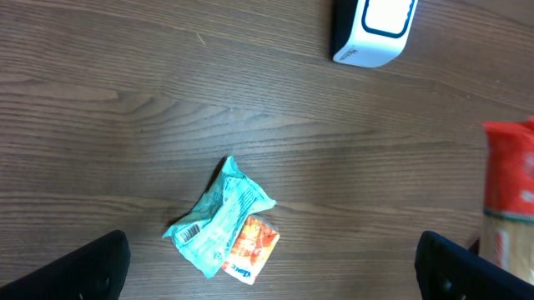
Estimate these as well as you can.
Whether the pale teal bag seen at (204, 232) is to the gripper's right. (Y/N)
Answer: N
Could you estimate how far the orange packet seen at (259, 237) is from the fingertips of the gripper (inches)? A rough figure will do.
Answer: About 10 inches
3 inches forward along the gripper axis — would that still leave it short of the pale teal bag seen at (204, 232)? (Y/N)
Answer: Y
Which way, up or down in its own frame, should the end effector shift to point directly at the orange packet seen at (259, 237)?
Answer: Down
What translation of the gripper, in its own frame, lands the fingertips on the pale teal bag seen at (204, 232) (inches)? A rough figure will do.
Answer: Left by 3 inches, down by 6 inches and forward by 7 inches
